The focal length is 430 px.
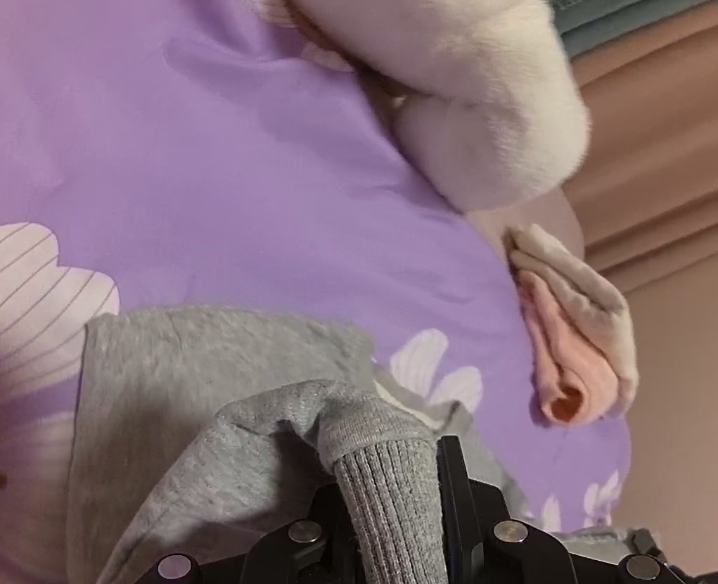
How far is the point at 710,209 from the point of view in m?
1.098

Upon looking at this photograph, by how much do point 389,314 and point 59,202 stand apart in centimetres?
25.4

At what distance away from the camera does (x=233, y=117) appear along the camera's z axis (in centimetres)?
28.1

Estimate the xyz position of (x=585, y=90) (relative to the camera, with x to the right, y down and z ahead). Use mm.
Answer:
(569, -550, 942)

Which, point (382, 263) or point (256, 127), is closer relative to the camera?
point (256, 127)

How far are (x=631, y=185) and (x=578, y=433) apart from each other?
94.0 cm

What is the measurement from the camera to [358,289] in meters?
0.331

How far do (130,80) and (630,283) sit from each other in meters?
1.604

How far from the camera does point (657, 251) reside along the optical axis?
4.124 ft

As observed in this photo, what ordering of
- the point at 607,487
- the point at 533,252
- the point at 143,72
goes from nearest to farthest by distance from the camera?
the point at 143,72 < the point at 533,252 < the point at 607,487

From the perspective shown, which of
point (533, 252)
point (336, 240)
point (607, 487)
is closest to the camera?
point (336, 240)

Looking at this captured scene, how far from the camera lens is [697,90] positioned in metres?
0.836

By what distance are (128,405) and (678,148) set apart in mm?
1411

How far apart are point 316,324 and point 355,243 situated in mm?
86

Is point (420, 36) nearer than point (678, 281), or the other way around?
point (420, 36)

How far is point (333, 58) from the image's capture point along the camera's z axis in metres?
0.313

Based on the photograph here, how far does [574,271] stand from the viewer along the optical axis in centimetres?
50.4

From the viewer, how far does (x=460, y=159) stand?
32.8 cm

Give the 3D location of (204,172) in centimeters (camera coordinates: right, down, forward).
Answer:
(-10.0, -7.8, 26.0)

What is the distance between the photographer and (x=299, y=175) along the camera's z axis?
312 mm

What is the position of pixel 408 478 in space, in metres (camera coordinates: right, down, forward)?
(0.009, 0.037, 0.081)

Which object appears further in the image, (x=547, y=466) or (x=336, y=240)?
(x=547, y=466)

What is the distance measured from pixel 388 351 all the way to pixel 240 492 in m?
0.240
